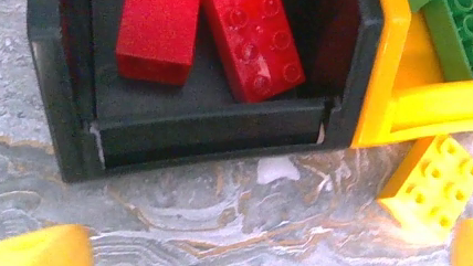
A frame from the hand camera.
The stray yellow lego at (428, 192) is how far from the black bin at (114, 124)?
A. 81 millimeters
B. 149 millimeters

B

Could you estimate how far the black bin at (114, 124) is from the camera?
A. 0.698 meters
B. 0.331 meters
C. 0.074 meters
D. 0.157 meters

D

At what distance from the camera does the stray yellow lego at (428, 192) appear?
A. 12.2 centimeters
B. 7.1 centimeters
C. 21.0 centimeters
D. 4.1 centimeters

C

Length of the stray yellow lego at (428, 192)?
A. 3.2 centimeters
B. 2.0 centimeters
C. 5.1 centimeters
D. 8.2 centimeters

C

